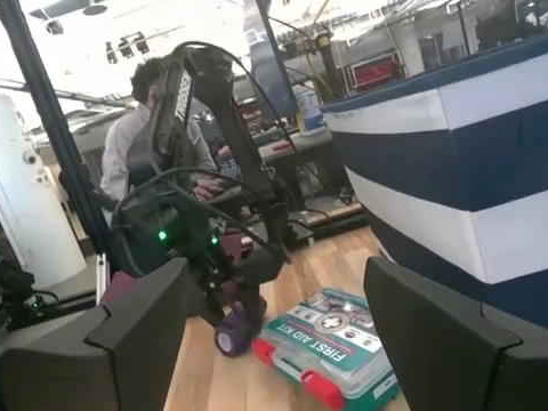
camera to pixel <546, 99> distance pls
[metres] Around 0.26 metres.
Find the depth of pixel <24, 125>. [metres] Around 3.58 metres.
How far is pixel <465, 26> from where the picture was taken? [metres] Around 4.75 metres.
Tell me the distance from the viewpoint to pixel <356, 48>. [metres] Around 4.78 metres.
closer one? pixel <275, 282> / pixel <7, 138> Pixel <275, 282>.
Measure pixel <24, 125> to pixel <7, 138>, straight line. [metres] Around 0.28 metres.
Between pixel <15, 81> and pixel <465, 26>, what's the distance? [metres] Around 5.16 metres.
